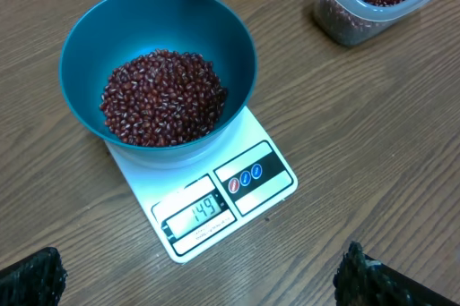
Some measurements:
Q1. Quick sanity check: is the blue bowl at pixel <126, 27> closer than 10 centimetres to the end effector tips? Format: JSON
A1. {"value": false}

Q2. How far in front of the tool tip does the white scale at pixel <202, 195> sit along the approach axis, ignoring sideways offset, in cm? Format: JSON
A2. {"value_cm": 17.8}

